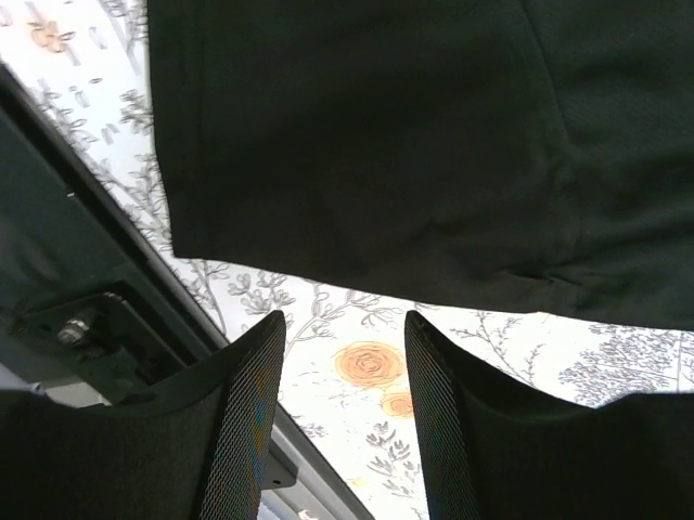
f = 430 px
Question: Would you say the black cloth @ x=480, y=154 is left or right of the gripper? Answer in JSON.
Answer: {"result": "right"}

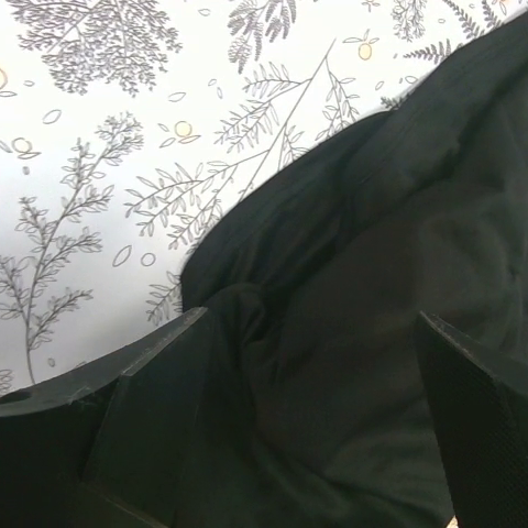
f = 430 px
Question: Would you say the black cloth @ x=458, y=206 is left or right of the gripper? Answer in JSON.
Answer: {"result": "right"}

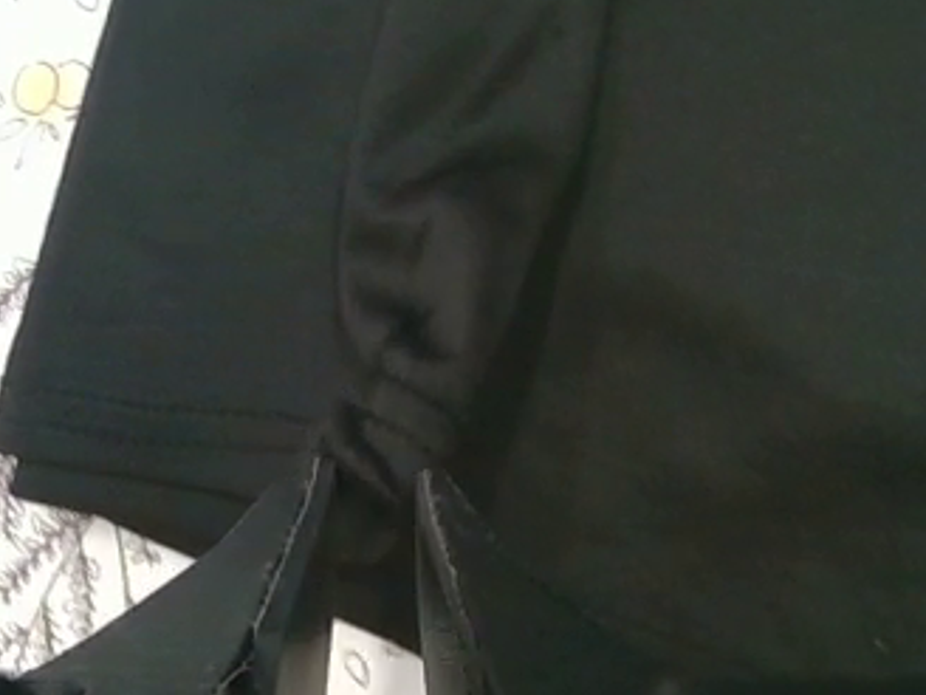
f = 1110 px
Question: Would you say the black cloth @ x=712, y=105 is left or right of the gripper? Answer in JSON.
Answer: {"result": "right"}

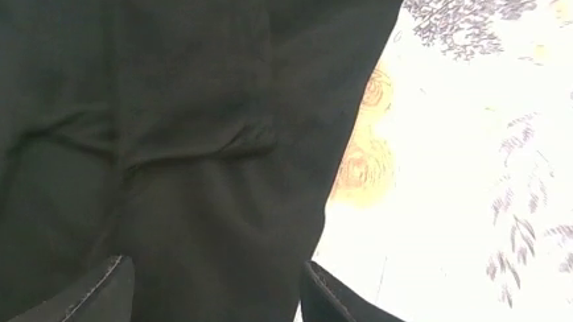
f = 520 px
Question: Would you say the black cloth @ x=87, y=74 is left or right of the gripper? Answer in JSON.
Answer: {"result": "left"}

